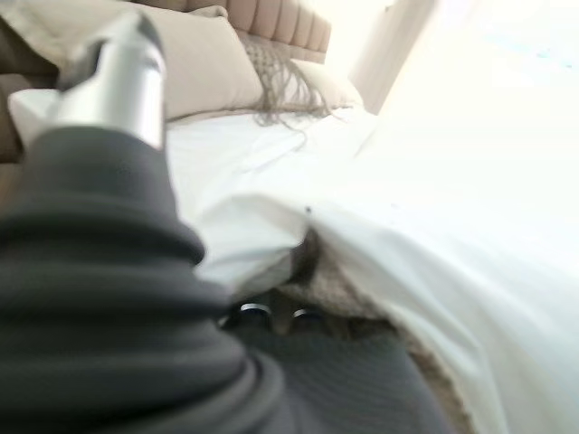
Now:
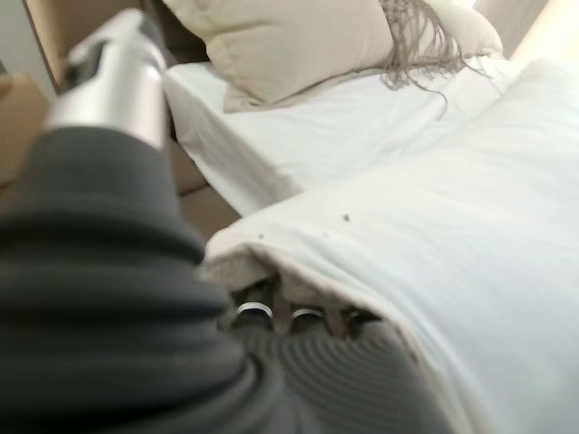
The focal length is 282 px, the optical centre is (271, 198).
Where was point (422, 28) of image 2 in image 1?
[287, 80]
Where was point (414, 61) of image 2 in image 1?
[283, 106]
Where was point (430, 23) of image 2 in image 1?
[293, 77]
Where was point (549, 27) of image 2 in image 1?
[402, 91]
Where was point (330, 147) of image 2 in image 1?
[185, 168]
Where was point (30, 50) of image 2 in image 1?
out of view
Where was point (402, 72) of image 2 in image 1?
[272, 114]
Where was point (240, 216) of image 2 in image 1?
hidden
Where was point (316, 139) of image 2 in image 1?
[172, 161]
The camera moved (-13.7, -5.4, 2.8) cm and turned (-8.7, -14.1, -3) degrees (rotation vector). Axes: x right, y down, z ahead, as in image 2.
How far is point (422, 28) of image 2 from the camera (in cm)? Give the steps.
Match in image 1: (287, 80)
Lens distortion: too large to triangulate
Depth by eye ≈ 92.7 cm
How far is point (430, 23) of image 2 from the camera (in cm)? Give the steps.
Match in image 1: (293, 77)
Lens distortion: too large to triangulate
Depth by eye ≈ 94.0 cm
